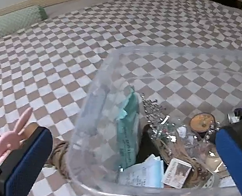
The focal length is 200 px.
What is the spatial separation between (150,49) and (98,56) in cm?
36.5

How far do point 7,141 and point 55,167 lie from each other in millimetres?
113

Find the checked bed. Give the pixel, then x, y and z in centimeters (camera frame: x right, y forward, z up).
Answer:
(135, 19), at (6.8, 89.1, 37.8)

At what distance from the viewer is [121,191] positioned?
0.513 feet

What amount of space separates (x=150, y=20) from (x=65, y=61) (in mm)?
463

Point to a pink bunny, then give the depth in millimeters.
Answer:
(10, 135), 360 millimeters

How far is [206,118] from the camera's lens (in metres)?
0.381

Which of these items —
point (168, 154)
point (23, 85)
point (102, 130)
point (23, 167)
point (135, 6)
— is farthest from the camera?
point (135, 6)

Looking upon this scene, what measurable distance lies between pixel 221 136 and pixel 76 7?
1130mm

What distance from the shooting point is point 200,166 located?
0.861 ft

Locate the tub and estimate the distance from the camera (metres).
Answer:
(198, 58), 0.326 metres

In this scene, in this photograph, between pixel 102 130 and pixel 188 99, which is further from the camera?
pixel 188 99

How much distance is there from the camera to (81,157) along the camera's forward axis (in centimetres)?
18.5

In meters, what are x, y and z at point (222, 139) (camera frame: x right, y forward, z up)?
(0.060, 0.106, -0.027)

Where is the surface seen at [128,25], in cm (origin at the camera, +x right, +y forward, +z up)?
(3.4, 84.4, 32.9)

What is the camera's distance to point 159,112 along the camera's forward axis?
390 millimetres

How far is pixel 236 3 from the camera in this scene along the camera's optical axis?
0.961m

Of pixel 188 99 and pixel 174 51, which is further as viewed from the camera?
pixel 188 99

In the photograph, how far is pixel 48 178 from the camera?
36.0cm

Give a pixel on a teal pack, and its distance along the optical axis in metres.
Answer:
[127, 134], 0.313 metres

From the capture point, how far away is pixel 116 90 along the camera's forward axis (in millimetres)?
312
